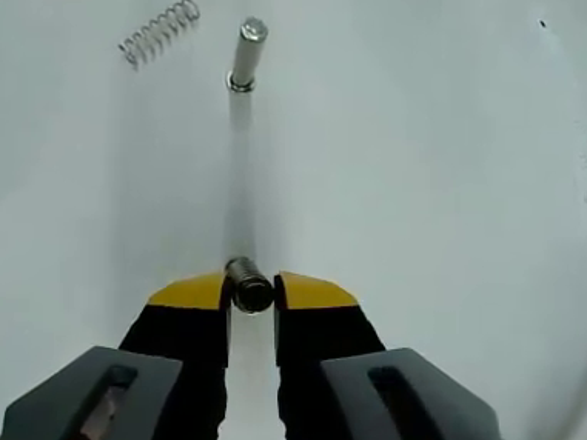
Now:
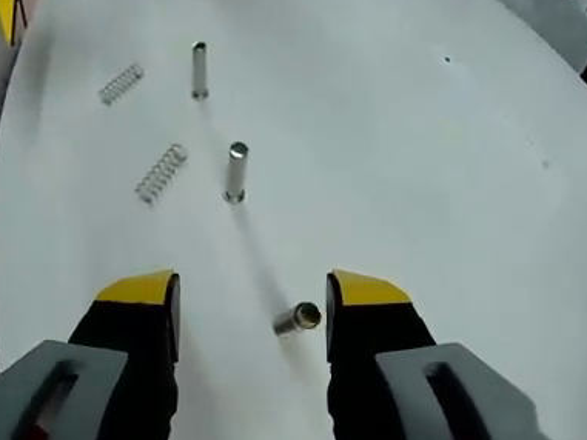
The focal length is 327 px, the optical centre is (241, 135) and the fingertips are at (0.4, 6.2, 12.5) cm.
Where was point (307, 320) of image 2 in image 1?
[245, 307]
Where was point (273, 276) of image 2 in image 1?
[253, 201]
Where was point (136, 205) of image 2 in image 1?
[117, 64]
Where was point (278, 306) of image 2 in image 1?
[244, 241]
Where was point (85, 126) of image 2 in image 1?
out of view
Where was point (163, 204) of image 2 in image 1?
[150, 69]
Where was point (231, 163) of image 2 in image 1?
[243, 44]
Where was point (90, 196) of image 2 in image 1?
[69, 42]
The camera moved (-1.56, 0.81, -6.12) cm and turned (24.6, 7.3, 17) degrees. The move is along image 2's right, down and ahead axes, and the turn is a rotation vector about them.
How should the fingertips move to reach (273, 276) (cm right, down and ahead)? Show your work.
Same point in image 1: (253, 201)
Lens distortion: too large to triangulate
Depth by eye ≈ 20.6 cm
Right of the camera ≈ 2.2 cm
Down from the camera ≈ 9.5 cm
Offset = (right, down, depth) - fingertips = (2.2, 9.5, 20.6) - (0.4, 6.2, 12.5) = (1.8, 3.3, 8.1) cm
If I closed now, would that point be between the fingertips? no
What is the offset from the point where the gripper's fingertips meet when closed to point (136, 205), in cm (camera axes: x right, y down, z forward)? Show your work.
Same point in image 1: (117, 64)
Lens distortion: small
Corrected for the turn = (117, 64) rotated by (-24.6, -7.3, -17) degrees = (68, 255)
Disparity in x = 68 - 136 = -68 px
Pixels from centre = 68 - 241 = -173 px
Depth = (focal length × move right - pixels from centre × move ahead) / disparity = (327 × (-1.56) - (-173) × (-6.12)) / (-68) = (-510.12 - 1058.76) / (-68) = -1568.88 / (-68) = 23.1 cm
Right of the camera ≈ -7.8 cm
Down from the camera ≈ 5.2 cm
Offset = (right, down, depth) - fingertips = (-7.8, 5.2, 23.1) - (0.4, 6.2, 12.5) = (-8.2, -1.0, 10.6) cm
If I closed now, would that point be between the fingertips? no
